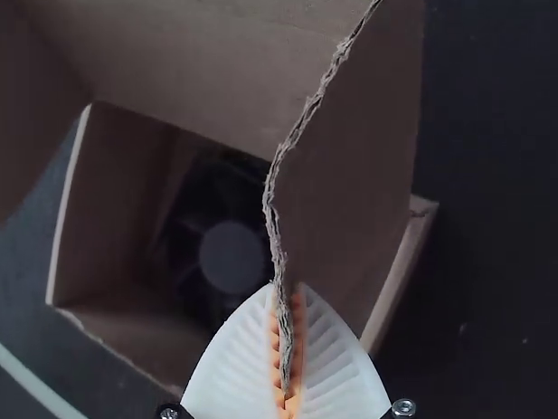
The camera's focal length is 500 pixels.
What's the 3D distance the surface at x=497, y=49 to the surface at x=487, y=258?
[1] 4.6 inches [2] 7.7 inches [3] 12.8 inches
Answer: [1]
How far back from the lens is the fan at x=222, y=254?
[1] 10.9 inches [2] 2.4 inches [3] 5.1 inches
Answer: [1]
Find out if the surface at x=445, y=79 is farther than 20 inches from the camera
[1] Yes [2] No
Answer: [2]
